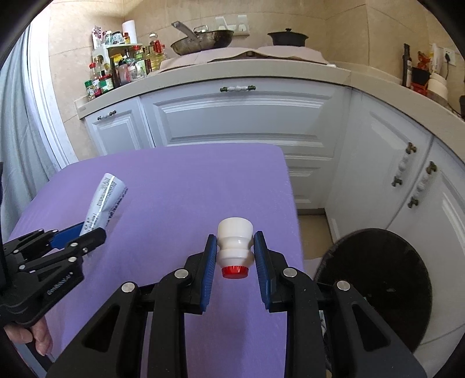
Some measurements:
> Across the image, toward the bottle near column 234, row 257, which way does the trash bin near column 378, row 248 need to go? Left or right? Answer in JSON.
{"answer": "left"}
> Which horizontal direction does the trash bin near column 378, row 248 take toward the small tube near column 112, row 189 in this image, right or left? Answer in JSON.
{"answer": "left"}
> Is the purple cloth near column 181, row 192 closer to the camera than the bottle near column 234, row 257? Answer closer if so, farther if not. Answer in JSON.
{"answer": "farther"}
> The trash bin near column 378, row 248 is fixed. To meet it, should the bottle near column 234, row 257 go farther from the camera or closer to the camera? Reply with one of those two words. Answer in JSON.
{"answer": "farther"}
